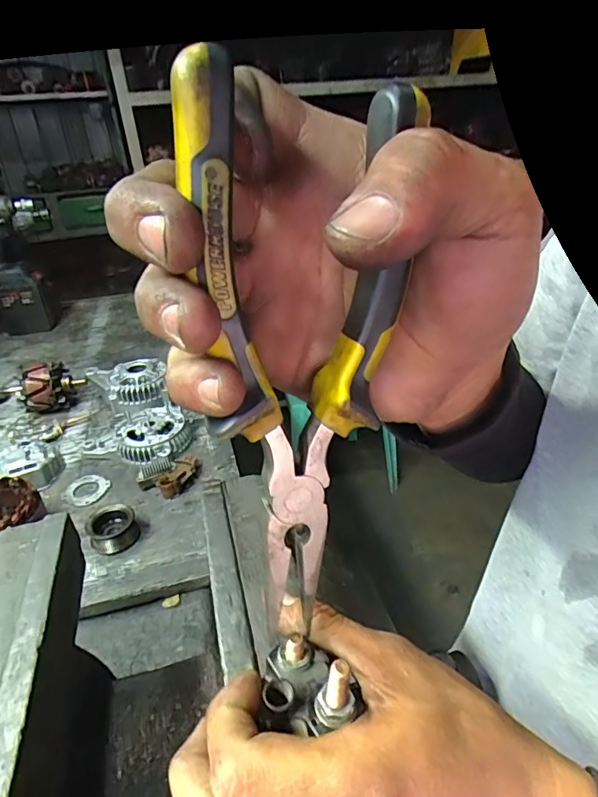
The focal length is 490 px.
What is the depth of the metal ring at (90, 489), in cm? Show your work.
Opposite edges: (66, 502), (109, 480)
Physical size across the line of sight: about 7.2 cm
Size in pixels = sqrt((109 - 66)^2 + (502 - 480)^2) = 48 px
Depth = focal length * physical size / size in pixels = 490 * 7.2 / 48 = 73.5 cm
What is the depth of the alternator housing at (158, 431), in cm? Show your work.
Opposite edges: (116, 442), (191, 426)
Physical size across the line of sight: about 12.6 cm
Size in pixels = sqrt((191 - 116)^2 + (442 - 426)^2) = 77 px
Depth = focal length * physical size / size in pixels = 490 * 12.6 / 77 = 80.2 cm
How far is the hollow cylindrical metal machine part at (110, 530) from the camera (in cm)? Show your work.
Opposite edges: (88, 537), (138, 521)
Physical size across the line of sight: about 6.8 cm
Size in pixels = sqrt((138 - 88)^2 + (537 - 521)^2) = 52 px
Depth = focal length * physical size / size in pixels = 490 * 6.8 / 52 = 64.1 cm
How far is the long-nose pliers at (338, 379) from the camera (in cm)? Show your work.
Opposite edges: (379, 90), (307, 634)
Physical size across the line of sight: about 17.7 cm
Size in pixels = sqrt((379 - 307)^2 + (634 - 90)^2) = 549 px
Depth = focal length * physical size / size in pixels = 490 * 17.7 / 549 = 15.8 cm
